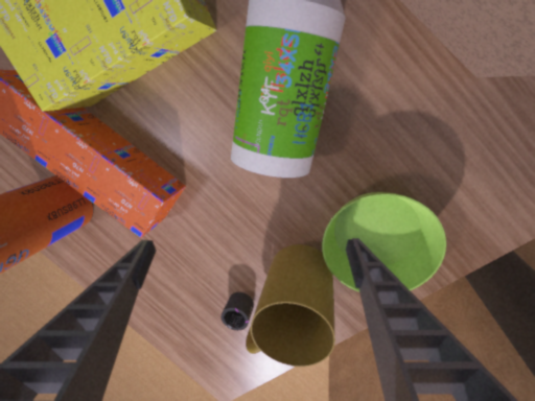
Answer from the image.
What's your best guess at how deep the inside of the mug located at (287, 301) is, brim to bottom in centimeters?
~8 centimeters

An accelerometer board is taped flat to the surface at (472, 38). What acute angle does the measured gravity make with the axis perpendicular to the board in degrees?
~90°

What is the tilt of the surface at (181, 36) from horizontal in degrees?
~90°

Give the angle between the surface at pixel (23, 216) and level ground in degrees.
~90°

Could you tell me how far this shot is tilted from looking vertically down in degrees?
~25°

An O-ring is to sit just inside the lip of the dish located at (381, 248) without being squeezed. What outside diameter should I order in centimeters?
~10 centimeters

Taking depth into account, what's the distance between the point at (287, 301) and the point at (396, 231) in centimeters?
~13 centimeters

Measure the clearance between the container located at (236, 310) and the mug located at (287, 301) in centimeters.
~1 centimeter

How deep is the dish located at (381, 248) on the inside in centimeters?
~3 centimeters

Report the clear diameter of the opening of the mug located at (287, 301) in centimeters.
~7 centimeters

